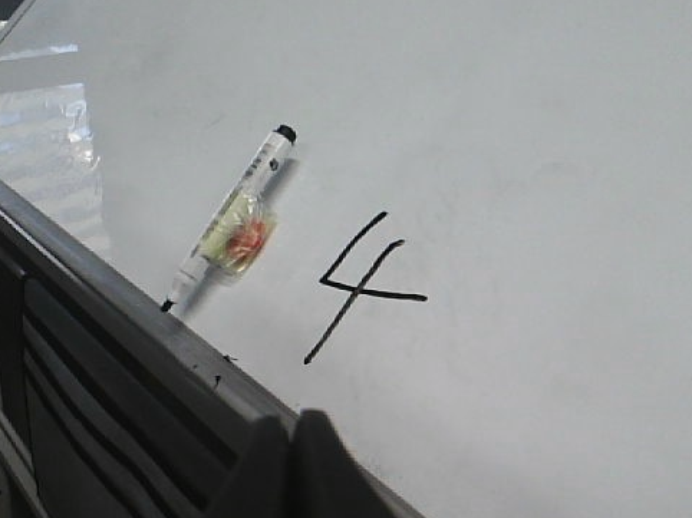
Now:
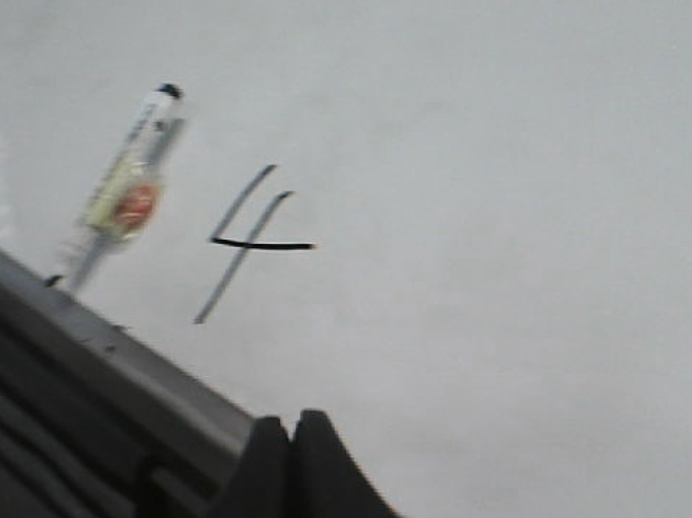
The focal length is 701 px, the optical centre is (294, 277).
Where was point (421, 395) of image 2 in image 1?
[535, 461]
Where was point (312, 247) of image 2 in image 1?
[422, 298]
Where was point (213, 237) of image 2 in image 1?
[324, 278]
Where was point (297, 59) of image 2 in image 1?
[416, 107]
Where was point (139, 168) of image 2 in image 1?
[253, 205]
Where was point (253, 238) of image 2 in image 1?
[364, 284]
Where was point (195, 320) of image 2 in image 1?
[305, 360]
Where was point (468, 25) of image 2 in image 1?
[598, 84]
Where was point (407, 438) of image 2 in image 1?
[518, 503]
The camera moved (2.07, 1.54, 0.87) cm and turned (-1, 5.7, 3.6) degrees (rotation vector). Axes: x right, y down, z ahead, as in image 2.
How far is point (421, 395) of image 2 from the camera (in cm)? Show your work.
Same point in image 1: (535, 461)
Lens distortion: small
Without the rotation = (535, 461) rotated by (1, -5.7, -3.6) degrees = (469, 430)
Parallax in x = 469 − 421 = 48 px
Pixels from centre = 469 − 294 = 175 px
Depth = (focal length × move right − pixels from centre × move ahead) / parallax = (701 × 2.07 − 175 × 0.87) / 48 = (1451.07 − 152.25) / 48 = 1298.82 / 48 = 27.1 cm
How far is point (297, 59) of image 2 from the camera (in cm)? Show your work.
Same point in image 1: (416, 107)
Lens distortion: small
Without the rotation = (416, 107) rotated by (1, -5.7, -3.6) degrees = (334, 91)
Parallax in x = 334 − 297 = 37 px
Pixels from centre = 334 − 294 = 40 px
Depth = (focal length × move right − pixels from centre × move ahead) / parallax = (701 × 2.07 − 40 × 0.87) / 37 = (1451.07 − 34.8) / 37 = 1416.27 / 37 = 38.3 cm
